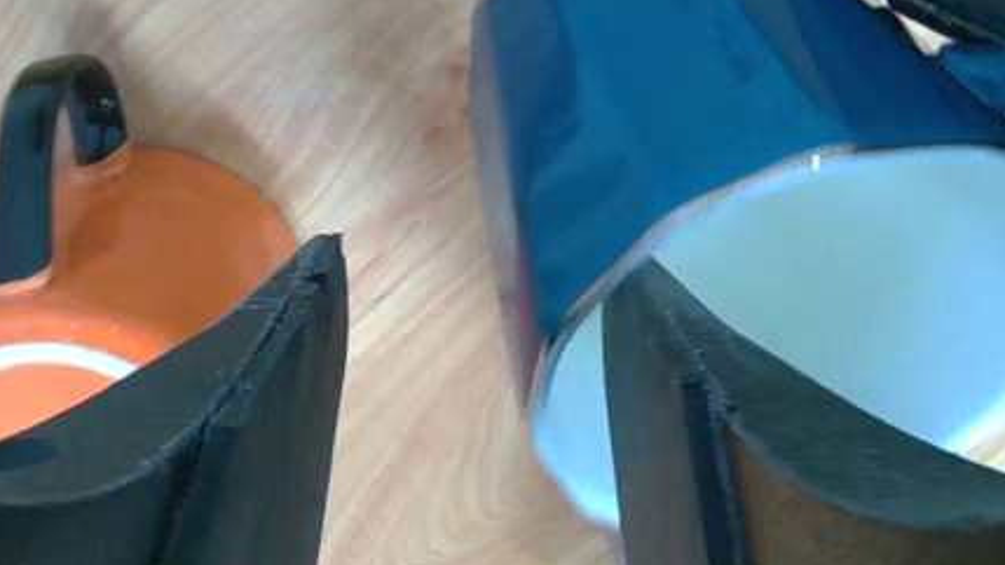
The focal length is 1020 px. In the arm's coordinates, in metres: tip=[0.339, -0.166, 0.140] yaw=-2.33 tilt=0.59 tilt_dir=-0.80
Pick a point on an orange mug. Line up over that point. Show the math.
Orange mug: pixel (137, 237)
Going straight down, the gripper lands at: (462, 57)
Error right in the image ≈ -0.074 m
Error up in the image ≈ -0.032 m
Image right, in the arm's axes = (cos(yaw), sin(yaw)) = (cos(-2.33), sin(-2.33)) = (-0.688, -0.725)
Image up, in the arm's axes = (-sin(yaw), cos(yaw)) = (0.725, -0.688)
Move = error right × image right + error up × image up = -0.074 × (-0.688, -0.725) + (-0.032) × (0.725, -0.688) = (0.028, 0.076) m
New position = tip + move = (0.339, -0.166) + (0.028, 0.076) = (0.367, -0.090) m
Distance to move = √(0.028² + 0.076²) = 0.081 m
Lined up to begin with (within 0.02 m)? 0.081 ≥ 0.02, so no
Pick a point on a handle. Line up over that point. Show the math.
Handle: pixel (66, 80)
Going straight down, the gripper lands at: (462, 57)
Error right in the image ≈ -0.093 m
Error up in the image ≈ 0.002 m
Image right, in the arm's axes = (cos(yaw), sin(yaw)) = (cos(-2.33), sin(-2.33)) = (-0.688, -0.725)
Image up, in the arm's axes = (-sin(yaw), cos(yaw)) = (0.725, -0.688)
Move = error right × image right + error up × image up = -0.093 × (-0.688, -0.725) + 0.002 × (0.725, -0.688) = (0.065, 0.066) m
New position = tip + move = (0.339, -0.166) + (0.065, 0.066) = (0.404, -0.100) m
Distance to move = √(0.065² + 0.066²) = 0.093 m
Lined up to begin with (within 0.02 m)? 0.093 ≥ 0.02, so no
